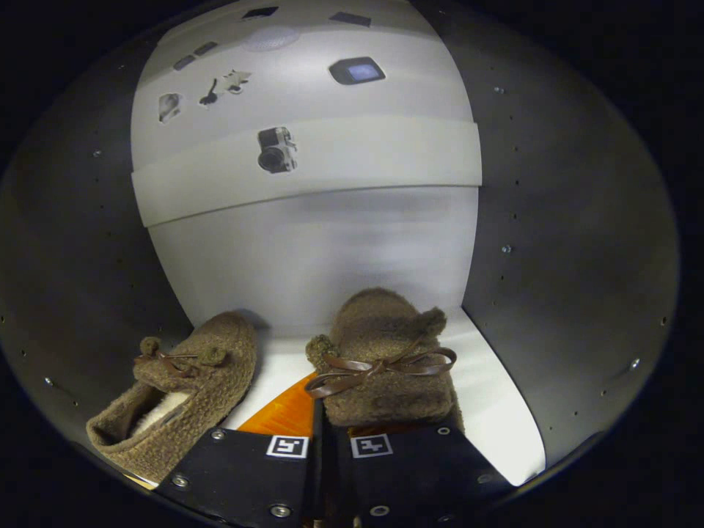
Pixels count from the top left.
**How far away from the viewer does pixel (516, 246) sit? A rough figure will do. Answer in a sentence.**
The estimated depth of pixel (516, 246) from the camera is 17 cm.

**Find the distance between pixel (314, 191) and the camera. A rough figure will do. Answer in a sentence.**
The camera is separated from pixel (314, 191) by 20 cm.

**Based on this photo, what's the distance between pixel (149, 208) and pixel (342, 170)? A rough figure will do. Answer in a sentence.**
Taking depth into account, pixel (149, 208) and pixel (342, 170) are 21 cm apart.

**Can you tell how far pixel (488, 234) is from the camera? A rough figure will do. Answer in a sentence.**
The depth at pixel (488, 234) is 20 cm.

**What's the z-distance of pixel (149, 208) from the camera? A rough figure will do. Answer in a sentence.**
Measured from the camera, pixel (149, 208) is 18 cm away.

